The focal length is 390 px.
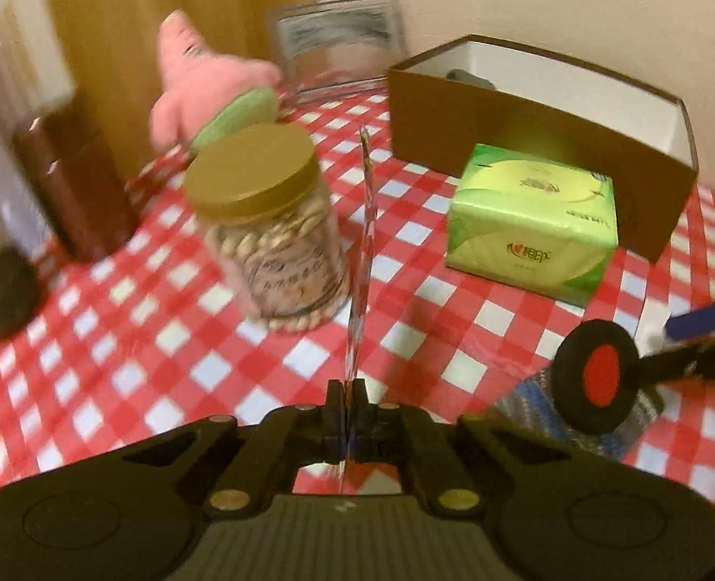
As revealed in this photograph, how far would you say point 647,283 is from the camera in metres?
0.30

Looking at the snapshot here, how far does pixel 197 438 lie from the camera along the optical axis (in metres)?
0.08

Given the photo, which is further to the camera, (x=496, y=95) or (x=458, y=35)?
(x=458, y=35)

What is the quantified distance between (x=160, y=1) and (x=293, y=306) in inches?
20.58

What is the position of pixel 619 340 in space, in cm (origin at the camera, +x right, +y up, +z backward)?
(19.0, -3.6, -23.4)

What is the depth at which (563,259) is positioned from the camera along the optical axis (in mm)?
265

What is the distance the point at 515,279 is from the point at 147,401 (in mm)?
316

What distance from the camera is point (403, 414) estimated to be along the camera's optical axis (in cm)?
10.5

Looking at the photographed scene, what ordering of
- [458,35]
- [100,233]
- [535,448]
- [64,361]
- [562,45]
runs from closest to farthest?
[535,448]
[64,361]
[100,233]
[562,45]
[458,35]

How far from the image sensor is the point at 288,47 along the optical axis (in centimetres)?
53.7

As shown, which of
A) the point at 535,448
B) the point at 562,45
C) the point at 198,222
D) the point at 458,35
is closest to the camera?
the point at 535,448

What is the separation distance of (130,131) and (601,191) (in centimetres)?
60.7

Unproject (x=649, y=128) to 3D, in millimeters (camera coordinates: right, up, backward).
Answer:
(418, 230, -404)

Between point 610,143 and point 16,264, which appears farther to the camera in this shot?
point 16,264

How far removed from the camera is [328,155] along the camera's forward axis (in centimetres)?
48.6

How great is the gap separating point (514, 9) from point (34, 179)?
0.69m

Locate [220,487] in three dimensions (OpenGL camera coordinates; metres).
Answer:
(-0.025, -0.036, -0.063)

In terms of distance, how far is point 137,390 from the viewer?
27.7cm

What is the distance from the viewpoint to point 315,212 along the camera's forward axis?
0.815 feet

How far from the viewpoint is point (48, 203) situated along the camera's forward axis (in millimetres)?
327

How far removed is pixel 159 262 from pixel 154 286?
35mm

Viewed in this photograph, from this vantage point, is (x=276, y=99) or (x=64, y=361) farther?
(x=276, y=99)

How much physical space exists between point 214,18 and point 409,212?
0.48 metres
